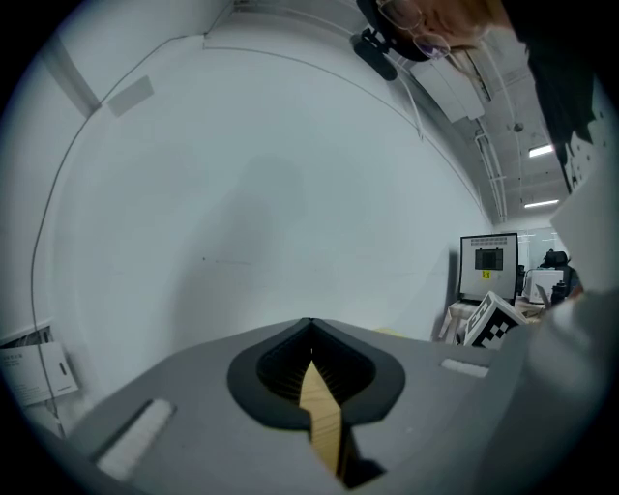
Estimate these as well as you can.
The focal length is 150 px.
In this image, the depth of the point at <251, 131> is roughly 408 millimetres.
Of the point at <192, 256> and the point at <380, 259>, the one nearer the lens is the point at <192, 256>.
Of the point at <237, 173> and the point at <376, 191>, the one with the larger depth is the point at <376, 191>.
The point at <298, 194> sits 456 millimetres from the camera.
